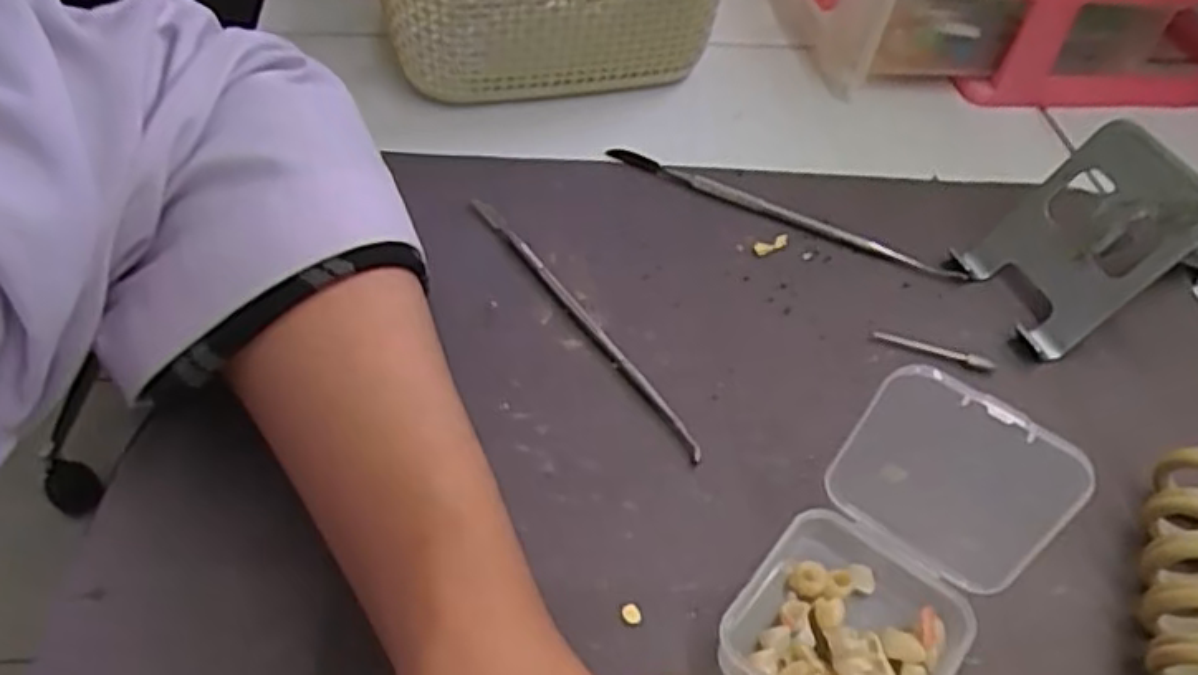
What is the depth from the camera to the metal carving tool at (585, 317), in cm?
33.9
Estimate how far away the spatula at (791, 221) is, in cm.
39.4
